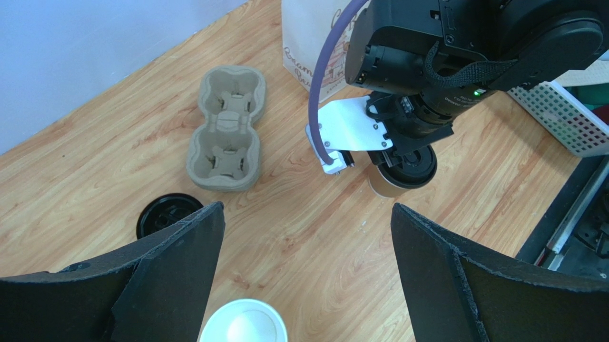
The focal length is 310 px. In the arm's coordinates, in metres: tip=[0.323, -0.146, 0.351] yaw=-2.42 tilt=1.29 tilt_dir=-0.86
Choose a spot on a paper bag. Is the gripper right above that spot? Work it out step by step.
Paper bag: at (309, 15)
Going straight down, the gripper lands at: (299, 277)
Offset right in the image ≈ 0.006 m
Offset up in the image ≈ 0.336 m
Image right, in the arm's axes = (cos(yaw), sin(yaw)) = (cos(-2.42), sin(-2.42)) = (-0.751, -0.661)
Image up, in the arm's axes = (-sin(yaw), cos(yaw)) = (0.661, -0.751)
Move = offset right × image right + offset up × image up = 0.006 × (-0.751, -0.661) + 0.336 × (0.661, -0.751) = (0.218, -0.256) m
Target = tip + move = (0.323, -0.146) + (0.218, -0.256) = (0.541, -0.402) m
Length of the move = √(0.218² + (-0.256)²) = 0.336 m
Lined up (within 0.02 m)? 0.336 ≥ 0.02, so no
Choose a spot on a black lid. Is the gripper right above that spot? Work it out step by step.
Black lid: at (172, 207)
Going straight down, the gripper lands at: (299, 277)
Offset right in the image ≈ -0.171 m
Offset up in the image ≈ 0.078 m
Image right, in the arm's axes = (cos(yaw), sin(yaw)) = (cos(-2.42), sin(-2.42)) = (-0.751, -0.661)
Image up, in the arm's axes = (-sin(yaw), cos(yaw)) = (0.661, -0.751)
Move = offset right × image right + offset up × image up = -0.171 × (-0.751, -0.661) + 0.078 × (0.661, -0.751) = (0.180, 0.054) m
Target = tip + move = (0.323, -0.146) + (0.180, 0.054) = (0.503, -0.092) m
Length of the move = √(0.180² + 0.054²) = 0.188 m
Lined up (within 0.02 m)? 0.188 ≥ 0.02, so no
